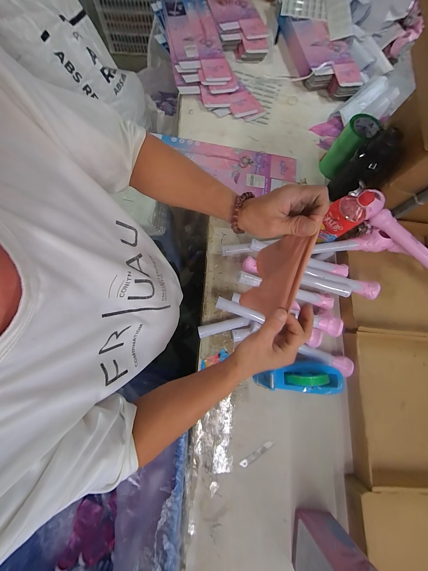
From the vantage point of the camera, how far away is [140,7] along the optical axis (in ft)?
5.489

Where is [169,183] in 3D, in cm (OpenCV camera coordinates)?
(-6.7, -15.4, 29.7)

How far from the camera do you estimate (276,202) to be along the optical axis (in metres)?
0.239

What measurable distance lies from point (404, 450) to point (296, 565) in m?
0.420

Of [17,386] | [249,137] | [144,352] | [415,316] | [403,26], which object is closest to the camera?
[17,386]

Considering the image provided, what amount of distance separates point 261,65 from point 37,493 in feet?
4.585

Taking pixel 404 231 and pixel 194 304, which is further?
pixel 194 304

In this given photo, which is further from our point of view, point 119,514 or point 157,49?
point 157,49

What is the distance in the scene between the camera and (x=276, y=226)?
249mm

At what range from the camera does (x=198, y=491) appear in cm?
50.2

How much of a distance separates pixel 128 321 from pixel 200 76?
1031 millimetres

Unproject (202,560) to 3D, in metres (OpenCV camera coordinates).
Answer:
(-0.028, 0.663, 0.474)

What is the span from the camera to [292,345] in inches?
10.43

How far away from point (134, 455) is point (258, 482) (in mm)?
441

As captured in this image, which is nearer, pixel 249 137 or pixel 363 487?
pixel 363 487

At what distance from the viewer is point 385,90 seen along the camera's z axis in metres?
0.792

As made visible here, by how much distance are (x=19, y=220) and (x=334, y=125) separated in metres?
1.141

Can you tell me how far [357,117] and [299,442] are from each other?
99.9 cm

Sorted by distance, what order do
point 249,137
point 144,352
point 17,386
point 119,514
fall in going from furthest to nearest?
point 249,137 > point 119,514 > point 144,352 > point 17,386

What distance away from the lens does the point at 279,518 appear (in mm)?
505

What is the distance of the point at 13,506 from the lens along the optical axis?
0.472ft

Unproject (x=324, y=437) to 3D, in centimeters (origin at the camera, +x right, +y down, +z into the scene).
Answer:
(30.0, 41.4, 53.6)

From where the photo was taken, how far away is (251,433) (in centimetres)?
54.2
